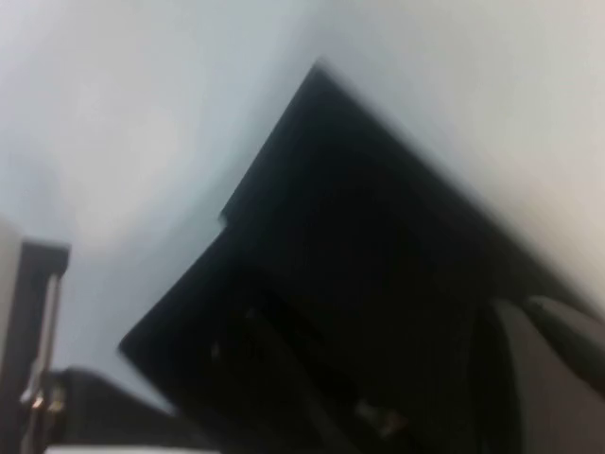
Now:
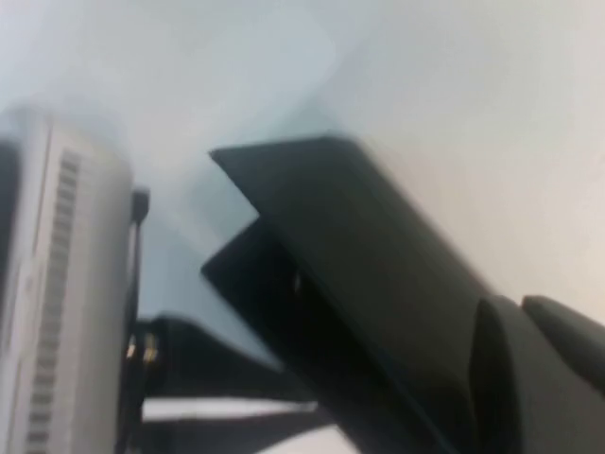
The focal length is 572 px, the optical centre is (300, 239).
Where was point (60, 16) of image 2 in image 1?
[14, 71]
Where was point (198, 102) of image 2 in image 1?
[139, 155]
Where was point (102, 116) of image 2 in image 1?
[50, 165]
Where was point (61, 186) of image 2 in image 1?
out of view
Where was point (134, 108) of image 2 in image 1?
[80, 158]
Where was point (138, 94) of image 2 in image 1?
[84, 145]
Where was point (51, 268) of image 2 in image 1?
out of view
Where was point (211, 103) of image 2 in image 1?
[151, 156]
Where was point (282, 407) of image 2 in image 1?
[192, 451]
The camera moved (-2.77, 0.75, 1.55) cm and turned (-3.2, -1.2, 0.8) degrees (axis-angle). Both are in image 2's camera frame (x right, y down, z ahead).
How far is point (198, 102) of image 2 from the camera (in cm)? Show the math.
In image 1: (139, 155)
Lens distortion: small
With the camera's turn undone = (139, 155) rotated by (3.2, 1.2, -0.8) degrees = (149, 125)
Disparity in x = 149 − 198 = -49 px
Pixels from centre = 149 − 300 = -151 px
Depth = (focal length × move right − pixels from centre × move ahead) / disparity = (572 × (-2.77) − (-151) × 1.55) / (-49) = (-1584.44 − (-234.05)) / (-49) = -1350.39 / (-49) = 27.6 cm
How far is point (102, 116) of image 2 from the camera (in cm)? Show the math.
In image 1: (50, 165)
Lens distortion: small
With the camera's turn undone = (50, 165) rotated by (3.2, 1.2, -0.8) degrees = (61, 136)
Disparity in x = 61 − 102 = -41 px
Pixels from centre = 61 − 300 = -239 px
Depth = (focal length × move right − pixels from centre × move ahead) / disparity = (572 × (-2.77) − (-239) × 1.55) / (-41) = (-1584.44 − (-370.45)) / (-41) = -1213.99 / (-41) = 29.6 cm
